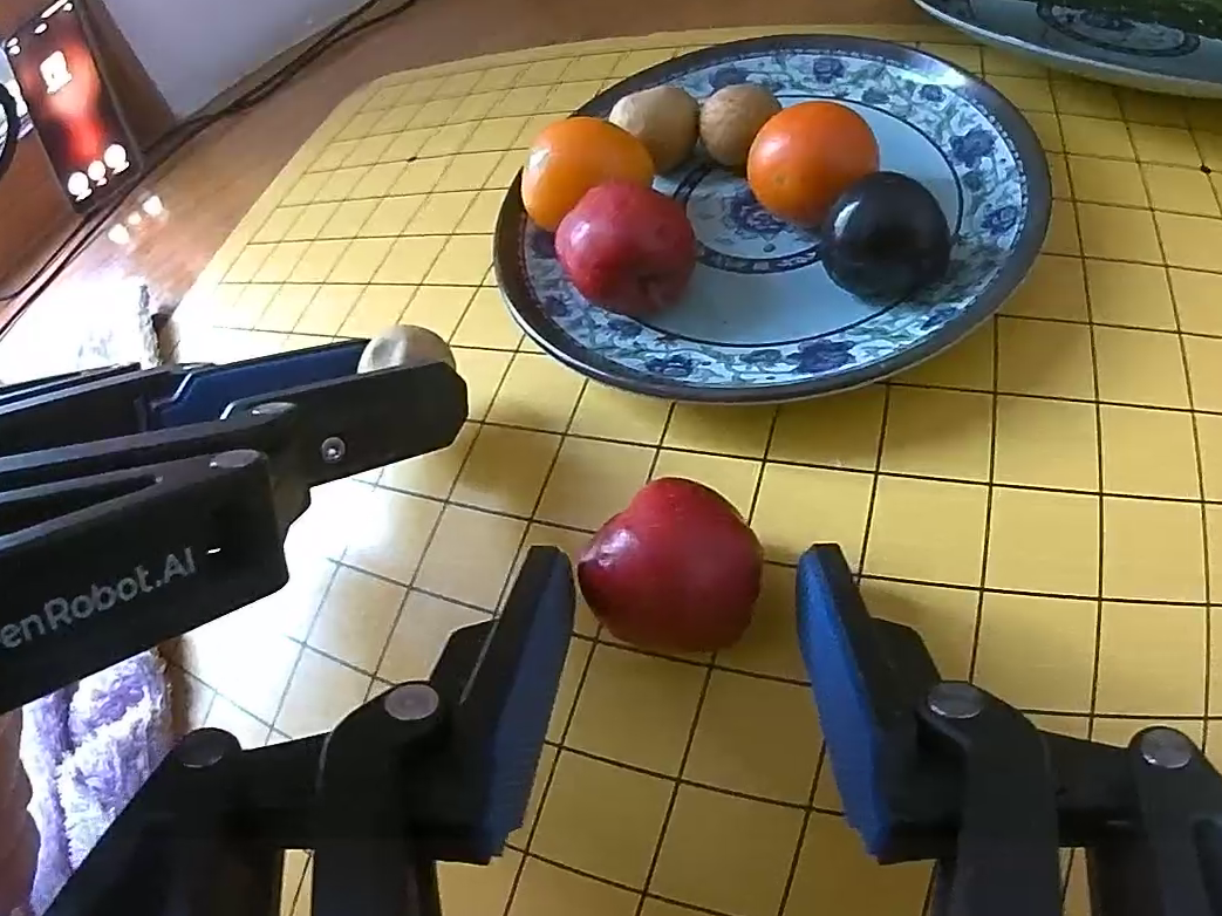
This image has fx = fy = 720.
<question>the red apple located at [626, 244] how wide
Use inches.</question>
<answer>1.3</answer>
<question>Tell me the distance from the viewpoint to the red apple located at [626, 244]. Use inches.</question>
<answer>6.2</answer>
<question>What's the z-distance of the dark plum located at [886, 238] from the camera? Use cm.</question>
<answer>14.9</answer>
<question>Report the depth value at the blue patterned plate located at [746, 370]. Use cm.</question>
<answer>15.6</answer>
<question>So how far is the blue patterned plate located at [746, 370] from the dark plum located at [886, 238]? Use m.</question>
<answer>0.042</answer>
